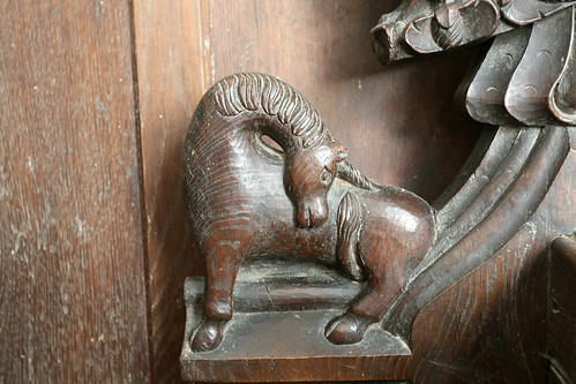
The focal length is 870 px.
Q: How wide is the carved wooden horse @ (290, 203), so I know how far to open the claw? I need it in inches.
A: Approximately 6.2 inches
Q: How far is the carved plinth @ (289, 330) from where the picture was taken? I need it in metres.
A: Approximately 0.560 metres
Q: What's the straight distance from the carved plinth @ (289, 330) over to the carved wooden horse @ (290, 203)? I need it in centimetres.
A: Approximately 8.2 centimetres
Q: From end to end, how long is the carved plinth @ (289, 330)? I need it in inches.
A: Approximately 5.5 inches
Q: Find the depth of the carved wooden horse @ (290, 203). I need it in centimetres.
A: Approximately 55.0 centimetres
